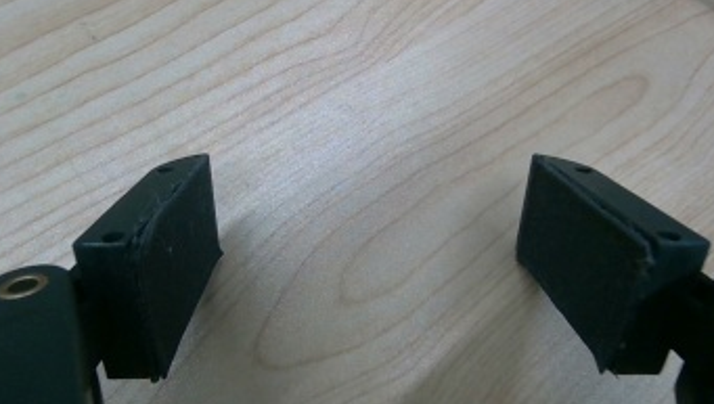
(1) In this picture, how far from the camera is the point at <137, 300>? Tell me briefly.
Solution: The point at <137, 300> has a depth from the camera of 0.061m.
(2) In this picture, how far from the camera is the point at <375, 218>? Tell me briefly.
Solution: The point at <375, 218> has a depth from the camera of 0.108m.
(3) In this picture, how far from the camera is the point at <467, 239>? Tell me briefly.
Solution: The point at <467, 239> has a depth from the camera of 0.107m.
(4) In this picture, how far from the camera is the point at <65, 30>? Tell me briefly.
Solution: The point at <65, 30> has a depth from the camera of 0.127m.
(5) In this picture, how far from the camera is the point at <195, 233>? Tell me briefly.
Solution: The point at <195, 233> has a depth from the camera of 0.082m.
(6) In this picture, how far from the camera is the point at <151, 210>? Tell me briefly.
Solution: The point at <151, 210> has a depth from the camera of 0.068m.
